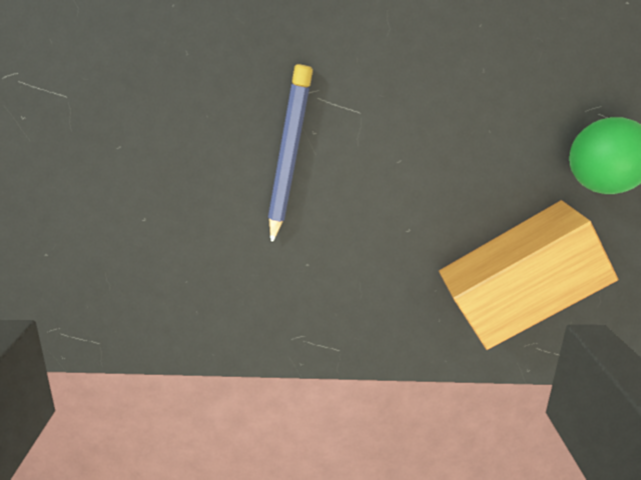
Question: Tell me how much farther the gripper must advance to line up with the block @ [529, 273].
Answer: 16.6 centimetres

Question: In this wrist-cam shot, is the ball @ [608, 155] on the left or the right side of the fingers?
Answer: Right

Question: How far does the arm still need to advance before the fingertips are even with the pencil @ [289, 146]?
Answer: 18.9 centimetres

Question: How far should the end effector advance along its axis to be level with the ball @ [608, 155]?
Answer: 16.5 centimetres

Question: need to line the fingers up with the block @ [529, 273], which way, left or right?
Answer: Right

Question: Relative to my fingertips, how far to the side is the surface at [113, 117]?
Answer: 10.3 centimetres left

